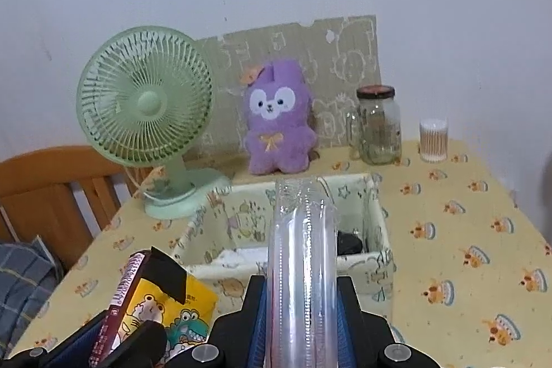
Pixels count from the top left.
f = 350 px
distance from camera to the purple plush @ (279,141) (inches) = 25
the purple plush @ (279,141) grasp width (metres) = 0.12
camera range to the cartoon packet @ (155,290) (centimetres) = 15
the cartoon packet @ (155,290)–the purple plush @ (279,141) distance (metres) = 0.51
